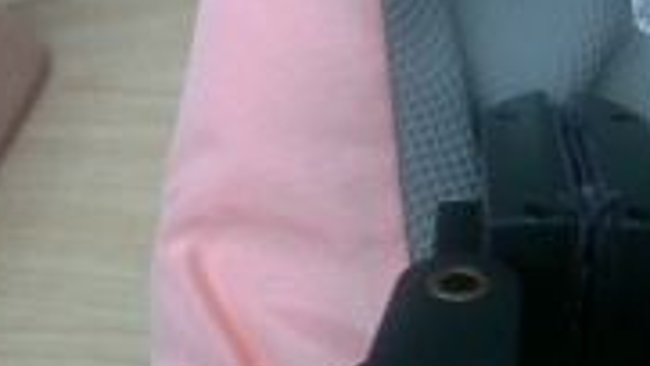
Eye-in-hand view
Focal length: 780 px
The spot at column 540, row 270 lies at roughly 7.7 cm from the camera.
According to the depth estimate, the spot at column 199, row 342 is 13.3 cm from the camera.
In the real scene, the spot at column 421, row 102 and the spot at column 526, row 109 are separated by 1.7 cm, point to point.
